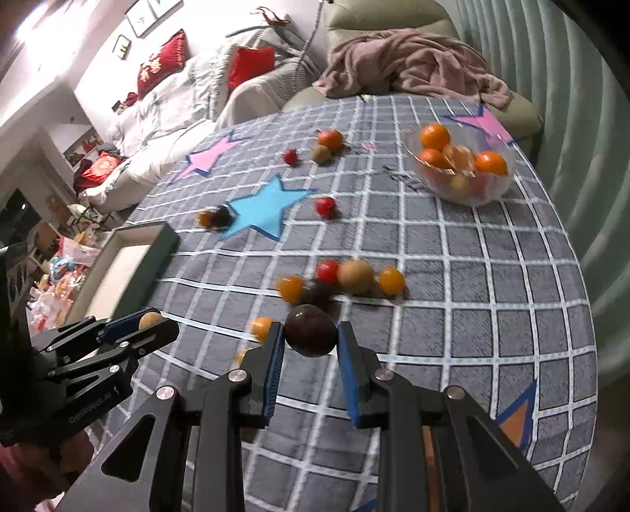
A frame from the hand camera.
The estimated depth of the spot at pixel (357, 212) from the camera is 23.7 centimetres.
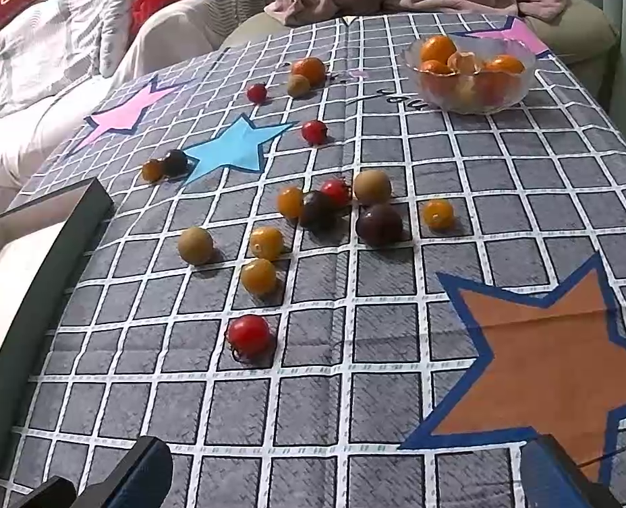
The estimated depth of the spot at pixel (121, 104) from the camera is 63.9 centimetres.
